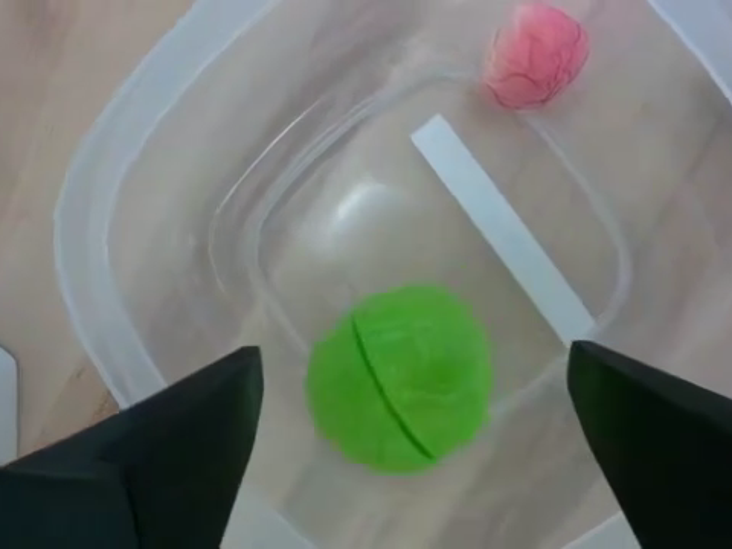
pixel (331, 324) or pixel (516, 25) nearer to camera
pixel (516, 25)

depth of pixel (272, 357)
0.168 m

What's the distance from my viewpoint to pixel (44, 119)?
0.171 m

Does pixel (645, 57) sit beyond the 0.2 m mark from the camera?
no

Pixel (195, 25) is less than 0.2 m from camera, true?
yes

Depth to pixel (354, 148), please.
0.161 m

